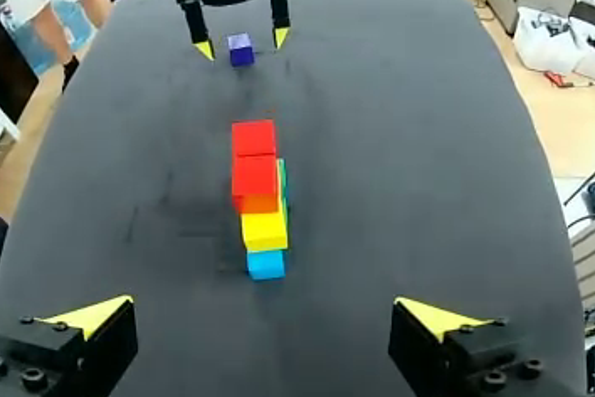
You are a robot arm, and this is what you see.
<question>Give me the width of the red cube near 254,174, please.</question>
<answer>1.2 in</answer>
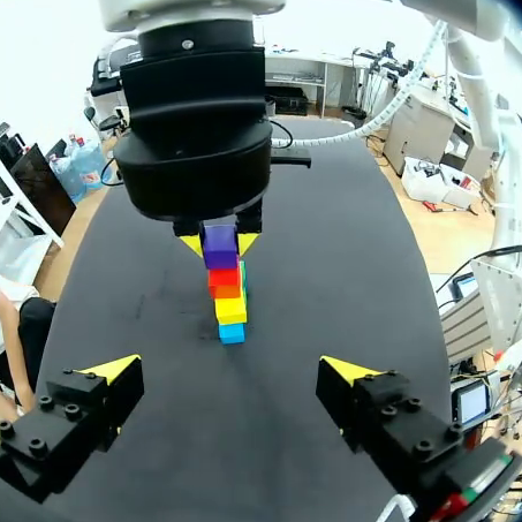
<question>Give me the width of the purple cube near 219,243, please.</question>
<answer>1.2 in</answer>
